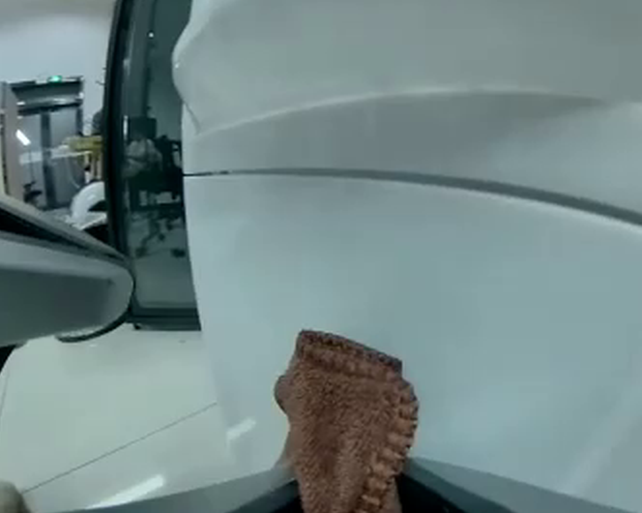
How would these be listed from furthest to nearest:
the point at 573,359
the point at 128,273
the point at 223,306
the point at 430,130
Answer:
1. the point at 223,306
2. the point at 128,273
3. the point at 430,130
4. the point at 573,359

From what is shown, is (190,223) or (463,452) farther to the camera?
(190,223)

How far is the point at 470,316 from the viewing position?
7.2cm

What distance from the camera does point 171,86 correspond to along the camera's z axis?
0.638 m

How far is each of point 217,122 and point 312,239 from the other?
0.099 metres

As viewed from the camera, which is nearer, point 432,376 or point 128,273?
point 432,376

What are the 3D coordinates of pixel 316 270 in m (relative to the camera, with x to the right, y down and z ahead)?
(-0.002, 0.005, 0.117)

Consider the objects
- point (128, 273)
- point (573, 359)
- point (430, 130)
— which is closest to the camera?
point (573, 359)

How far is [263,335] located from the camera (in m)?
0.159

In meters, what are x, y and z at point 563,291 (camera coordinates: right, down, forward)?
(0.056, 0.006, 0.053)

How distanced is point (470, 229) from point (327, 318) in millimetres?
67

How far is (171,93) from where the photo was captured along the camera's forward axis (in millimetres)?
643

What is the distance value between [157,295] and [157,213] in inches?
8.45

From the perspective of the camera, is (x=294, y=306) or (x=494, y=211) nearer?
(x=494, y=211)

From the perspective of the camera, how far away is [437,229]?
3.02 inches

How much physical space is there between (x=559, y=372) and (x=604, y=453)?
2.8cm

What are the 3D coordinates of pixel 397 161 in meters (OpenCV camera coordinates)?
(0.022, -0.028, 0.083)

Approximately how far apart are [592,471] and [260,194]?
0.164 meters

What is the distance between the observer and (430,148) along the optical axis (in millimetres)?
75

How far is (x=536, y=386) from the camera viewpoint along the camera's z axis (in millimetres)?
58

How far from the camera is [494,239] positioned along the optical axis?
2.57 inches

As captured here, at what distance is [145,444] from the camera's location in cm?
40.8

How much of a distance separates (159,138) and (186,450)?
2.183 ft
